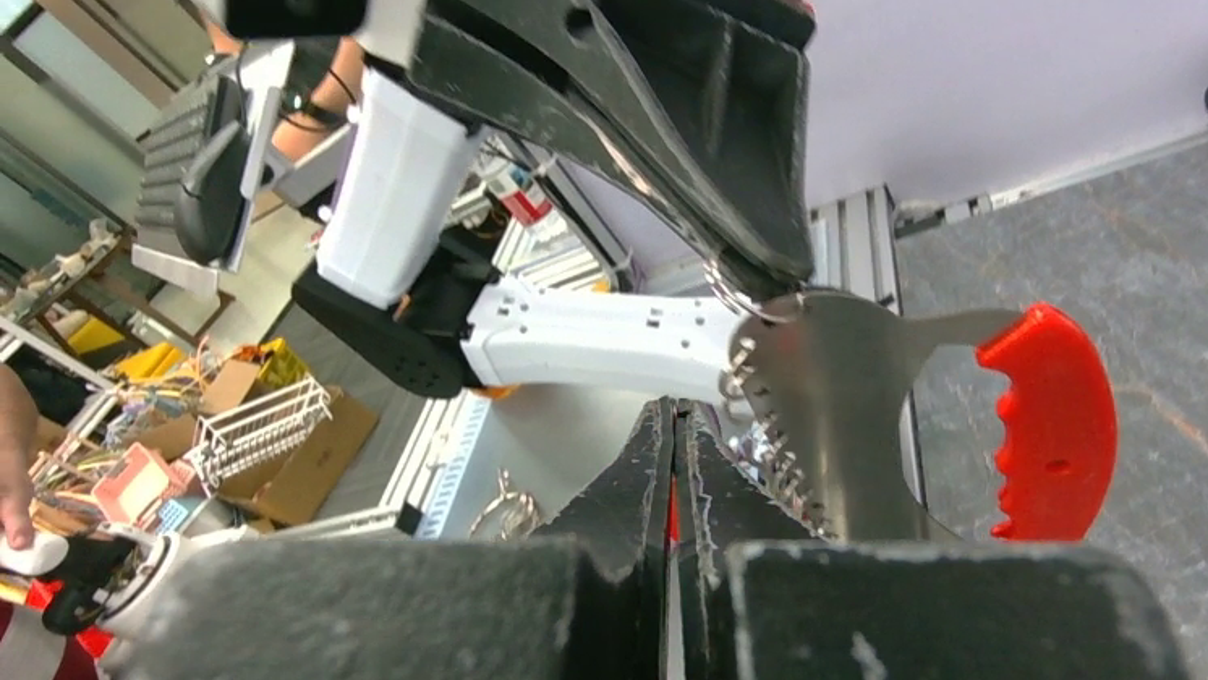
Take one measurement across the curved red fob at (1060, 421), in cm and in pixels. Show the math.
True size ≈ 2.5 cm
Endpoints: (1003, 427), (1115, 416)
Size in pixels = √((1115 − 1003)² + (427 − 416)²) = 113 px
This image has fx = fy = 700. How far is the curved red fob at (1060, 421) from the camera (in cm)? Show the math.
Distance = focal length × true size ÷ size in pixels = 700 × 2.5 ÷ 113 = 15.5 cm
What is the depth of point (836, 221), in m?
0.703
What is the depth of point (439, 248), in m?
0.474
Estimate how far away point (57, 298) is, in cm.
401.1
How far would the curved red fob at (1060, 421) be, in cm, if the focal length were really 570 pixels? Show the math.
Distance = focal length × true size ÷ size in pixels = 570 × 2.5 ÷ 113 = 12.6 cm
